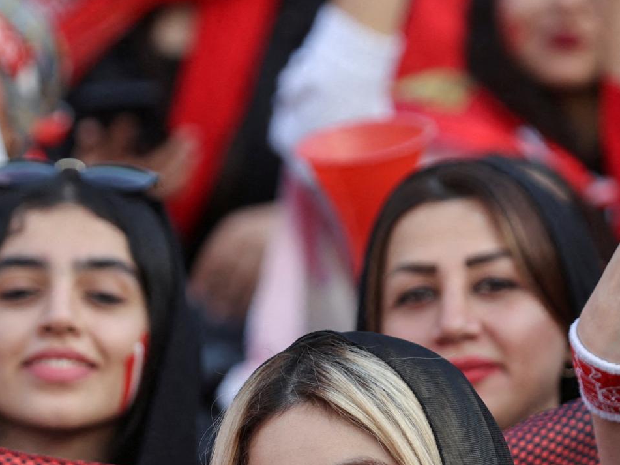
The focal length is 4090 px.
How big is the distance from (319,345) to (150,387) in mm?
2136

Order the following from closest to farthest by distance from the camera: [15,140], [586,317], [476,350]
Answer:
[586,317] → [476,350] → [15,140]

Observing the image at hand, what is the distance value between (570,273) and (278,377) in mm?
1875

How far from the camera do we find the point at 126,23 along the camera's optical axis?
12.4 meters

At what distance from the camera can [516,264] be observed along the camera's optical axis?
7.89 metres

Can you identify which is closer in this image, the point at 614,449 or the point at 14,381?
the point at 614,449

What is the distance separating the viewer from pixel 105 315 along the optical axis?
8.27m

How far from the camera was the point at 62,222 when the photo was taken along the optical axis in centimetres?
848

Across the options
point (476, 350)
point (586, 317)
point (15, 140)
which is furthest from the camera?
point (15, 140)

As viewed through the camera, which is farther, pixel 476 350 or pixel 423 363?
pixel 476 350

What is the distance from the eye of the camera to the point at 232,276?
10.8 metres

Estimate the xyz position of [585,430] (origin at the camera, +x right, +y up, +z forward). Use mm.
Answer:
(472, -340, 7022)

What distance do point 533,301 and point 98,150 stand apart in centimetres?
384

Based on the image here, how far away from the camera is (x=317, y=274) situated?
10.3 metres

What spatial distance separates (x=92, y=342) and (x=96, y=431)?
0.65ft

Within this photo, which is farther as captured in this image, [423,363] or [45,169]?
[45,169]

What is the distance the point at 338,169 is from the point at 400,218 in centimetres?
150

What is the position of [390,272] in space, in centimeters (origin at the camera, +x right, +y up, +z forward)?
(16, -8, 807)

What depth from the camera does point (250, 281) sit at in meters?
10.8

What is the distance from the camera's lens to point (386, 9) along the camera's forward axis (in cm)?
1119

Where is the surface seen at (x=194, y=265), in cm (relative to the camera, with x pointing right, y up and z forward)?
(-32, -9, 1137)

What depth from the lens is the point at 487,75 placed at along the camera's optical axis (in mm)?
11117

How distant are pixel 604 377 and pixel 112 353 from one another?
2.59 meters
